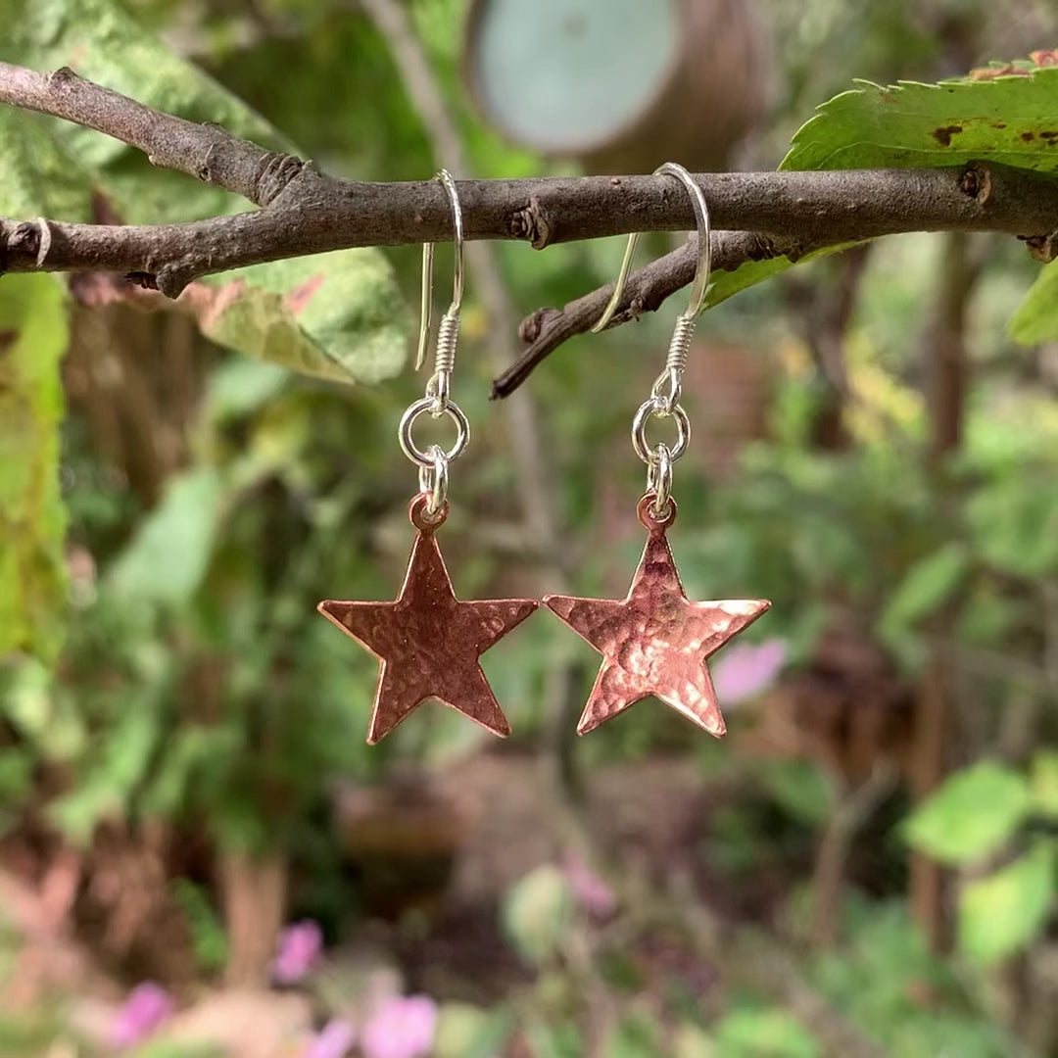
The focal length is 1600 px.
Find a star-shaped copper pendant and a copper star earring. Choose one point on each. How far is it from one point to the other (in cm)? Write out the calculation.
Star-shaped copper pendant: at (430, 637), depth: about 14.3 cm
Copper star earring: at (657, 594), depth: about 14.3 cm
Gap across the image: about 2.1 cm
Depth gap = 14.3 - 14.3 = 0.0 cm
Straight-line distance = sqrt(gap across the image^2 + depth gap^2) = sqrt(2.1^2 + 0.0^2) = 2.1 cm
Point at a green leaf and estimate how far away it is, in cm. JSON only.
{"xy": [310, 314], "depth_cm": 13.9}
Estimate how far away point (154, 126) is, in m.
0.114
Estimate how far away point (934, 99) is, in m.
0.118
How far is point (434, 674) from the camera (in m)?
0.143
